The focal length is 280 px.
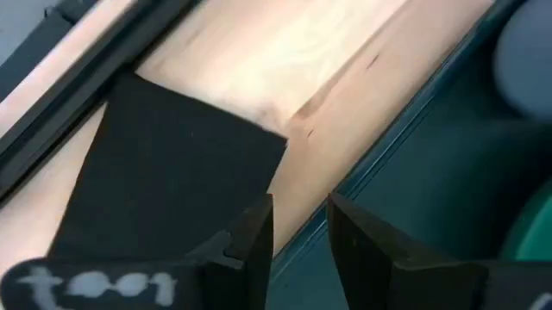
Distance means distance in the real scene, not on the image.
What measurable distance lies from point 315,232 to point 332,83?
10.6 cm

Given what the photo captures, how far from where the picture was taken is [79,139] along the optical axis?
18.6 cm

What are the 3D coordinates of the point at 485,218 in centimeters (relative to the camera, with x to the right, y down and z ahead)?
(15.2, 4.4, 20.3)

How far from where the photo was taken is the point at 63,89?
181 millimetres

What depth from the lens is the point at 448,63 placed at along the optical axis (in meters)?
0.190

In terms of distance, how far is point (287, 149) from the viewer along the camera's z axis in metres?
0.196

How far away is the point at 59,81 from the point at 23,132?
41mm

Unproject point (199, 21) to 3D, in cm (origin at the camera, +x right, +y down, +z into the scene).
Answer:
(-5.3, -9.3, 18.9)

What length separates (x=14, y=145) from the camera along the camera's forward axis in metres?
0.181

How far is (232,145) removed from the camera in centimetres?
19.2

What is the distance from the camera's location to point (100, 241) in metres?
0.193

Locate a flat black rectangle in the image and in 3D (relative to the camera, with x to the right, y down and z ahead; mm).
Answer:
[165, 182], at (-78, 17, 192)

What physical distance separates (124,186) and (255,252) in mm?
161

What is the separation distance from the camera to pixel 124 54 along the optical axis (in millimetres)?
180

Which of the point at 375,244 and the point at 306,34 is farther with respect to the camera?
the point at 306,34

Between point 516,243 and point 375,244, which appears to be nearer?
point 375,244

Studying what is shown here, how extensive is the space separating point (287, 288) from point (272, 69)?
0.507 feet
